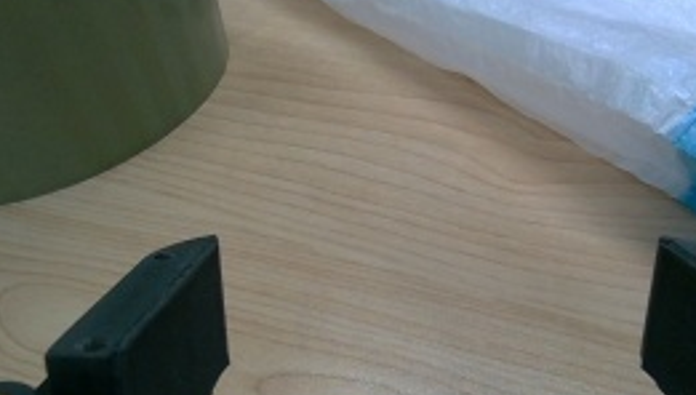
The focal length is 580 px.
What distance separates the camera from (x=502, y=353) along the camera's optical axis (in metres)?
0.14

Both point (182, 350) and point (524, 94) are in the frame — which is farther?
point (524, 94)

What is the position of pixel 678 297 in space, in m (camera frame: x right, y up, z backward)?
(0.051, -0.015, -0.085)

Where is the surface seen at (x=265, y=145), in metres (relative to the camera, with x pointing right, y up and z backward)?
(-0.031, 0.020, -0.227)

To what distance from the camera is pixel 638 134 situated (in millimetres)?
164

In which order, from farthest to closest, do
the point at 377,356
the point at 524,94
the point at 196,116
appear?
the point at 196,116 → the point at 524,94 → the point at 377,356

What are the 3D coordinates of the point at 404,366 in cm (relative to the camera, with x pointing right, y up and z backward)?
(1.5, -4.4, -14.7)

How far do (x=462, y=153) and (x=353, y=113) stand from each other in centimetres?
5.1

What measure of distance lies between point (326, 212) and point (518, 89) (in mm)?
81

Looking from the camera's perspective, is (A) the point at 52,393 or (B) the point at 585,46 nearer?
(A) the point at 52,393

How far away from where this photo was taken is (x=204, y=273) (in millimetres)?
91

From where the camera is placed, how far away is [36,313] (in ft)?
0.60

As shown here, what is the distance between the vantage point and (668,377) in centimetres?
8.7

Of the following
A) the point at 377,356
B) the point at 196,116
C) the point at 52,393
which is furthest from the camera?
the point at 196,116

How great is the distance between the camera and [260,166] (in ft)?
0.72

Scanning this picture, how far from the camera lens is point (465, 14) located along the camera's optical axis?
210mm

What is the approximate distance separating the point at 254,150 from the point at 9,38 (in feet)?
0.28

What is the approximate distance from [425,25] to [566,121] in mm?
71

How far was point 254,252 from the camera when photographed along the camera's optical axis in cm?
18.6

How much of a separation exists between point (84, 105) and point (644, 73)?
0.18 meters

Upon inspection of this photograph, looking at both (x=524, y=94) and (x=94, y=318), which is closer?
(x=94, y=318)

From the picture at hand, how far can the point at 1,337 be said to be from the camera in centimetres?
17.7

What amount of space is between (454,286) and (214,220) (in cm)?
8.6
